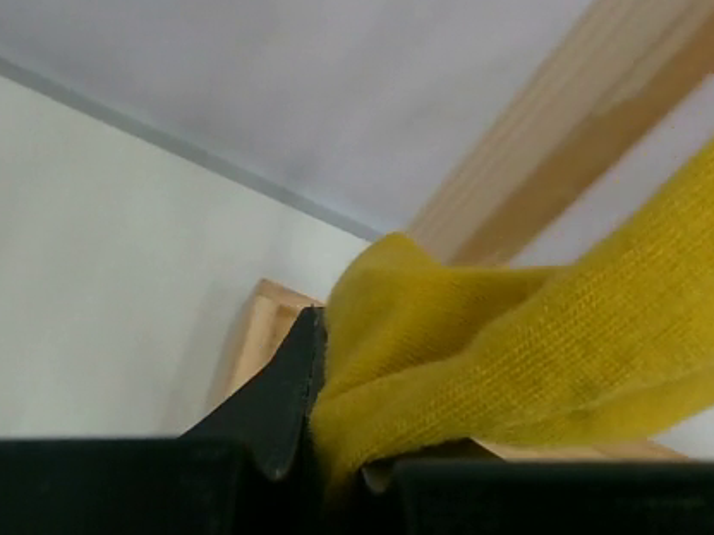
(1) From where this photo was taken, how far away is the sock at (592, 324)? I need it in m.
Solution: 0.081
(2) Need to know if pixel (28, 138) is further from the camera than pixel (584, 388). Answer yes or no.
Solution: yes
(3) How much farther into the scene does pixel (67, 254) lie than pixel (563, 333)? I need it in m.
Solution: 0.365
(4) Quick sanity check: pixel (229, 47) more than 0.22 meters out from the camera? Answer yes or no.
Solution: yes
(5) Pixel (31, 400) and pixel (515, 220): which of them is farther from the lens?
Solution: pixel (31, 400)
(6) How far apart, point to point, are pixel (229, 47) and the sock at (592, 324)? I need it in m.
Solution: 0.476
